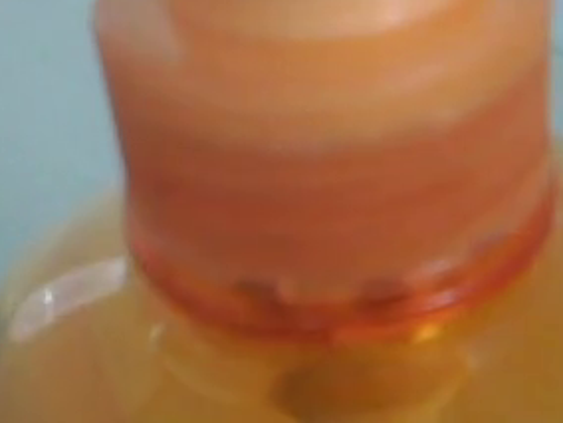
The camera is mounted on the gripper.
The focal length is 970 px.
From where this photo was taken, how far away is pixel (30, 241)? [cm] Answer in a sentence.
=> Measured from the camera, pixel (30, 241) is 45.9 centimetres away.
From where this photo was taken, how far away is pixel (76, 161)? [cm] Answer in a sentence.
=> Measured from the camera, pixel (76, 161) is 51.2 centimetres away.
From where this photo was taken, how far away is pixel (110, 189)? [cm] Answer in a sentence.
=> Measured from the camera, pixel (110, 189) is 48.6 centimetres away.
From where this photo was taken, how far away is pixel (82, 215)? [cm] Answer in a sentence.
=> Measured from the camera, pixel (82, 215) is 45.5 centimetres away.
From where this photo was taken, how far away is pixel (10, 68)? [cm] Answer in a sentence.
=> Measured from the camera, pixel (10, 68) is 60.7 centimetres away.
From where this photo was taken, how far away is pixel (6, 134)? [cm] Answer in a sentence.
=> Measured from the camera, pixel (6, 134) is 54.3 centimetres away.
